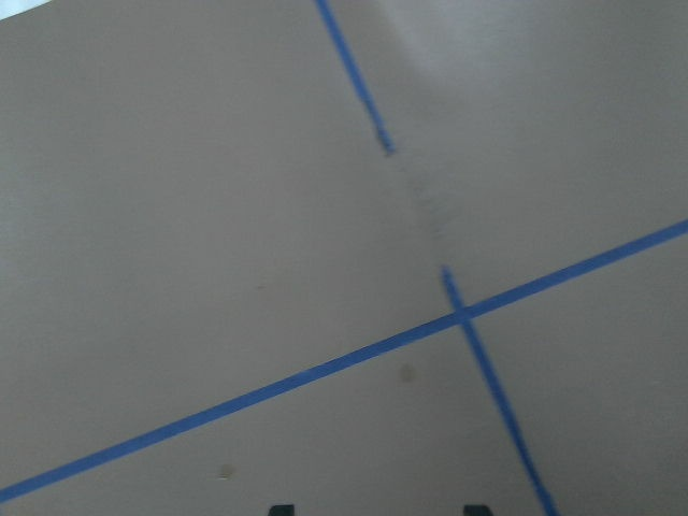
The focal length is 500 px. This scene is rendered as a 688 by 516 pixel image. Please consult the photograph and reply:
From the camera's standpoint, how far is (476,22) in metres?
0.44

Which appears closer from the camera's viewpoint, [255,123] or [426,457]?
[426,457]

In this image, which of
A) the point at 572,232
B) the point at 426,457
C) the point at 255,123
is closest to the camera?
the point at 426,457

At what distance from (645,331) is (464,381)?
0.482ft

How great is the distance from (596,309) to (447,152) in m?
0.17

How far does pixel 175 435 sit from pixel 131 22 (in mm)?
365

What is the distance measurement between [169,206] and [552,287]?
1.055 ft

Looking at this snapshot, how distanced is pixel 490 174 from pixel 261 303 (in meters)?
0.22

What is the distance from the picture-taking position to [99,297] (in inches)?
16.23

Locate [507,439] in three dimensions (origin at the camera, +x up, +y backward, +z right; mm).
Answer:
(-136, -381, 125)

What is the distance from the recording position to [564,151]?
0.42 metres

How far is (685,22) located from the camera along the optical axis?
1.422 feet

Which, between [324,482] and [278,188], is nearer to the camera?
[324,482]

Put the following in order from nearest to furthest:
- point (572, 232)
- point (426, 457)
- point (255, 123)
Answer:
point (426, 457) < point (572, 232) < point (255, 123)

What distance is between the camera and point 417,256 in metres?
0.41

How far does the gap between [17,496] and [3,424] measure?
5.7 centimetres

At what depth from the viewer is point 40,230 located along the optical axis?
16.68 inches

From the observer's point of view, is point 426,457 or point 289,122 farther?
point 289,122

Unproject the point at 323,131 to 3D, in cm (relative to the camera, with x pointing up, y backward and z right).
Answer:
(11.1, -42.9, -1.8)

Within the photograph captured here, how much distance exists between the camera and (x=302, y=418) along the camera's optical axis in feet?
1.28

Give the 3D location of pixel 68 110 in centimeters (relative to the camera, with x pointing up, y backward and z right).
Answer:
(13.3, -44.1, -24.4)

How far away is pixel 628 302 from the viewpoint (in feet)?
1.29

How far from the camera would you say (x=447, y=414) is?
0.39 m
